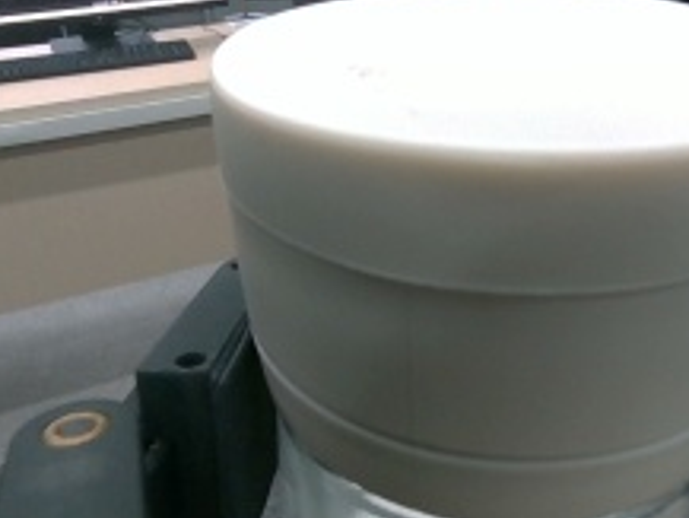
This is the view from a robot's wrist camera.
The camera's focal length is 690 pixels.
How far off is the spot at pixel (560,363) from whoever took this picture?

~5 centimeters

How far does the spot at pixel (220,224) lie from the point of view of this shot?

~156 centimeters

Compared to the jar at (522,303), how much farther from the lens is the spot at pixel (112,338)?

~199 centimeters

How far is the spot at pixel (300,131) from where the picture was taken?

~5 centimeters

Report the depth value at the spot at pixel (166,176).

~147 centimeters

